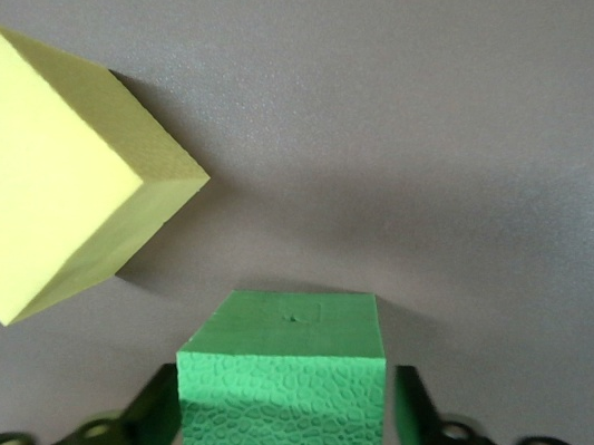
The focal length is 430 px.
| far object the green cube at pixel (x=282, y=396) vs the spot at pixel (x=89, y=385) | the spot at pixel (x=89, y=385) |
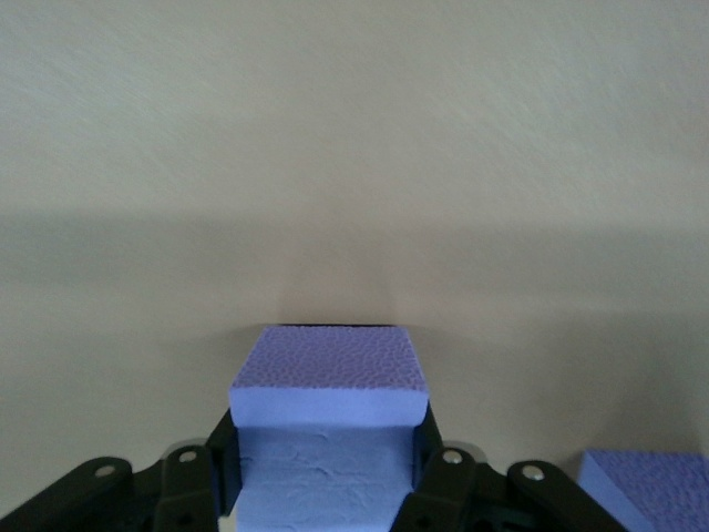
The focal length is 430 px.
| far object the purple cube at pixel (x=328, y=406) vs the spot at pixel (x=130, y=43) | the spot at pixel (x=130, y=43) |
